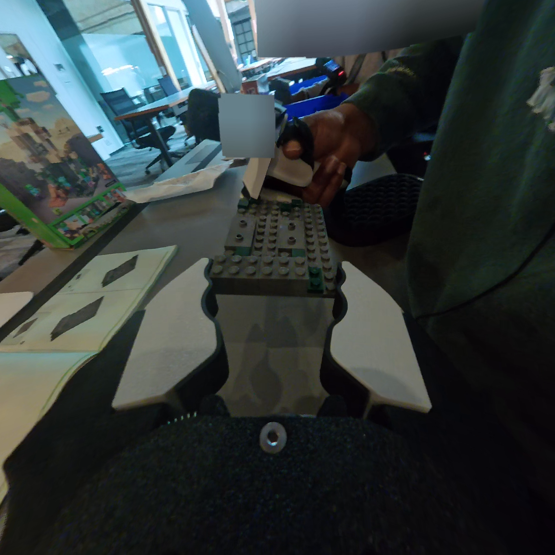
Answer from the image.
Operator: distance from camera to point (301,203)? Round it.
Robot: 0.17 m.
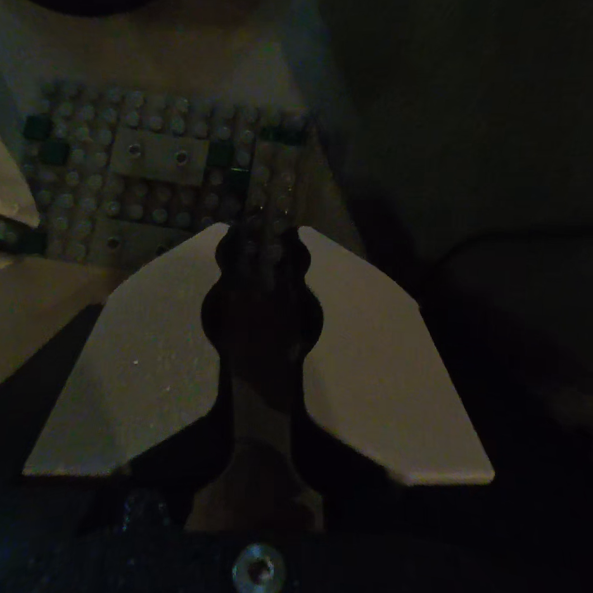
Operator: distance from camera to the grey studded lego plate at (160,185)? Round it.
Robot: 0.15 m.
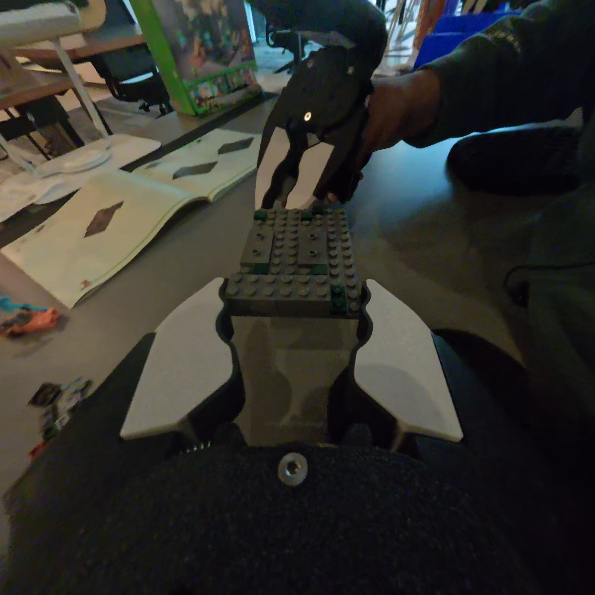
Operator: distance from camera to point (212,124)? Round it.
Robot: 0.51 m.
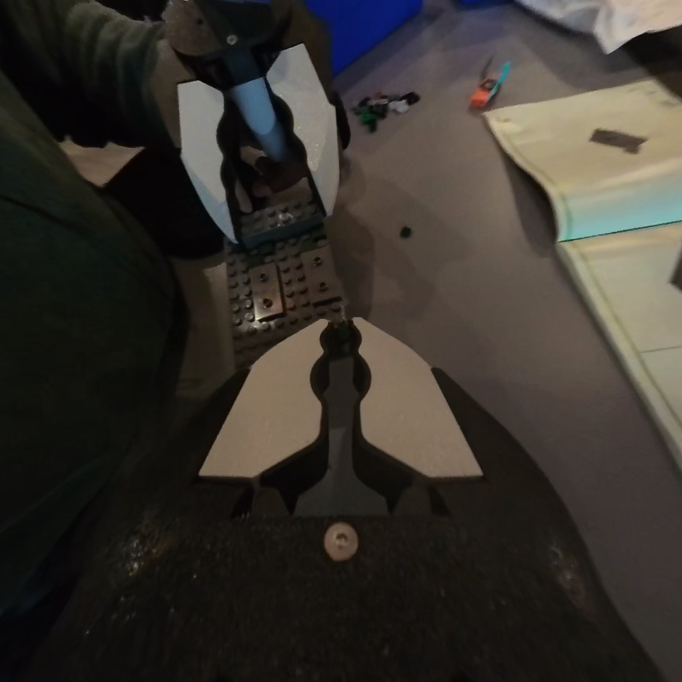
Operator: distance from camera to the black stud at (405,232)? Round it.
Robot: 0.26 m.
